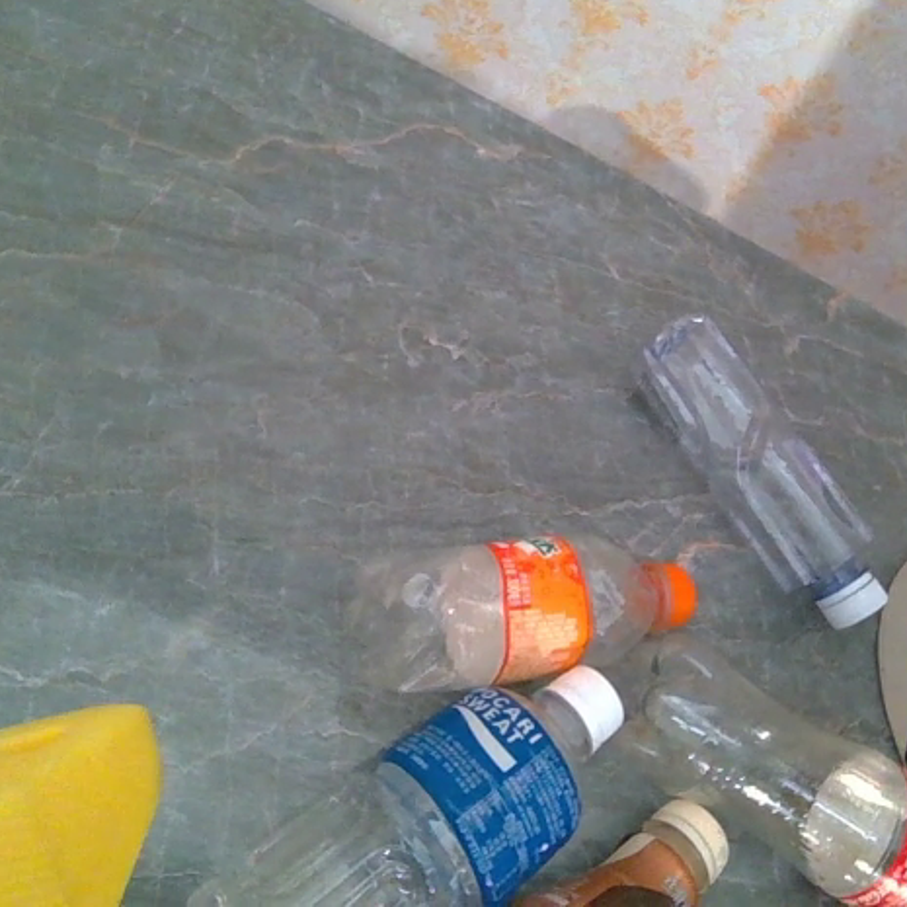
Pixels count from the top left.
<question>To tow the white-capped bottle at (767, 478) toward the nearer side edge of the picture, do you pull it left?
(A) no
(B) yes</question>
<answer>(A)</answer>
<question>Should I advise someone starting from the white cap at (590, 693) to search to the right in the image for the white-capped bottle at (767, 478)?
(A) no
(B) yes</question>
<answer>(B)</answer>
